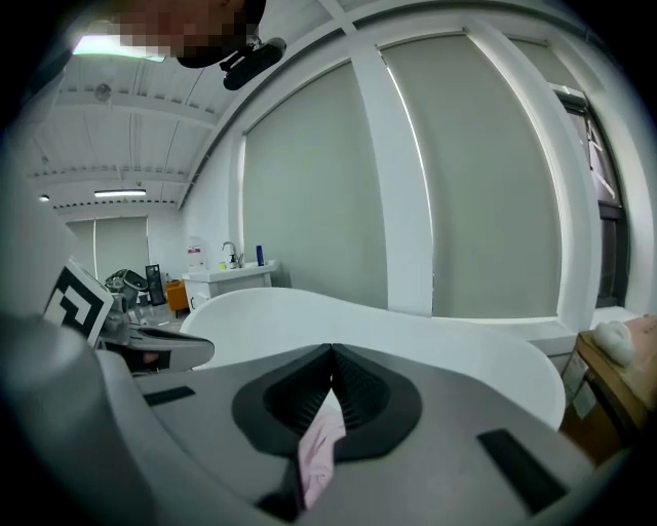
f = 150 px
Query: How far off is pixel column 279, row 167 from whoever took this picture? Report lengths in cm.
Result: 121.3 centimeters
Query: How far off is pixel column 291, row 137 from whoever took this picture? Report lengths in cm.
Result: 111.0 centimeters
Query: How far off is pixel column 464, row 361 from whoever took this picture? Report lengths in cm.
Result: 47.0 centimeters
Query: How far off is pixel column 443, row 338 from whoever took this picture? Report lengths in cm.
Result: 54.0 centimeters
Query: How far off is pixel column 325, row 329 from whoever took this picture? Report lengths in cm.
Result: 81.5 centimeters
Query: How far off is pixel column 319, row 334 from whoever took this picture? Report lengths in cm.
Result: 82.2 centimeters
